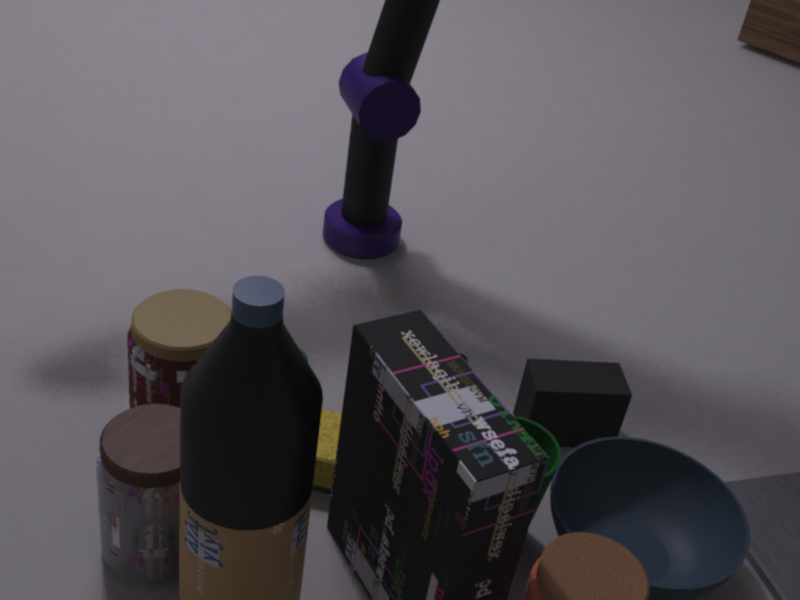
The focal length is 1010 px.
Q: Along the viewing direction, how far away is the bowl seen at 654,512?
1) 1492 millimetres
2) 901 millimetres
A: 2
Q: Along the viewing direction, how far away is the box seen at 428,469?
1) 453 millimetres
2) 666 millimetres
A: 2
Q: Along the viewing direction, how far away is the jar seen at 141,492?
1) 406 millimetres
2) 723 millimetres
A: 2
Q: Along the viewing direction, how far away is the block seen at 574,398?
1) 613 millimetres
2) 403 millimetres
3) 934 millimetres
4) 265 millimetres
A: 3
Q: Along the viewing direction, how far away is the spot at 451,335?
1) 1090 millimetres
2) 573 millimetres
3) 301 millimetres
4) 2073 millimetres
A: 1
